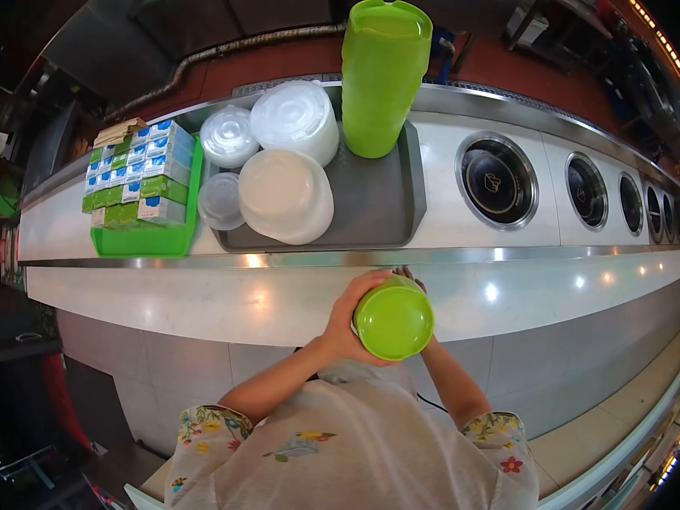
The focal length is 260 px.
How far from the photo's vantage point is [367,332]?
0.299 m

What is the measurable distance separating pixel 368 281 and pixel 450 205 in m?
0.290

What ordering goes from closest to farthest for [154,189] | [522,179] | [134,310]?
[154,189]
[522,179]
[134,310]

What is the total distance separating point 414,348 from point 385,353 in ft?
0.119

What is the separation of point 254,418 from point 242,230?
35.6 cm

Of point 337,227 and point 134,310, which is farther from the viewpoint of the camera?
point 134,310

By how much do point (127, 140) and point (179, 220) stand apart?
10.19 inches

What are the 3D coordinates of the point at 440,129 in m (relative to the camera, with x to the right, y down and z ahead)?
(0.223, -0.275, 0.495)

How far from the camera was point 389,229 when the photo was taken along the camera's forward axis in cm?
48.5

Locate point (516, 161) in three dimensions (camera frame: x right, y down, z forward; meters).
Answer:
(0.437, -0.230, 0.507)

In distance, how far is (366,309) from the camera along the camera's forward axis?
0.301m

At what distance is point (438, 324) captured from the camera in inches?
23.12

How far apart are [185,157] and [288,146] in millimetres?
277

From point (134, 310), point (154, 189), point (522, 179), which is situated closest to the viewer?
point (154, 189)

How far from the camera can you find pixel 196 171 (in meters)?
0.485

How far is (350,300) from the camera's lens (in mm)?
328

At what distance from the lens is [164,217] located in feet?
1.378

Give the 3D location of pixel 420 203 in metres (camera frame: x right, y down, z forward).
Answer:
(0.150, -0.094, 0.462)

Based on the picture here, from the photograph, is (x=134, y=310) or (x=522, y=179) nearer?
(x=522, y=179)

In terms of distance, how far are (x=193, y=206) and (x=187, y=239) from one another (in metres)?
0.071

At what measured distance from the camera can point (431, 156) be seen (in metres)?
0.495

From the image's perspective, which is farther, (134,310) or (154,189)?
(134,310)

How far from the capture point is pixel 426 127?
19.58 inches
